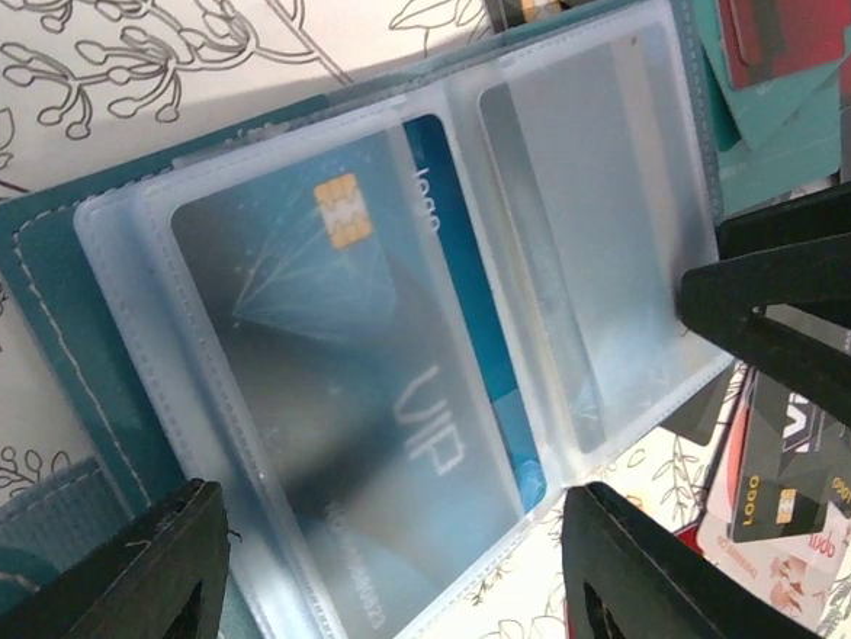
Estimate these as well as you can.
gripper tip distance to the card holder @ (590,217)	0.076 m
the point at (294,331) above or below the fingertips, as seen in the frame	above
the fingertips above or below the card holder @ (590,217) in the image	below
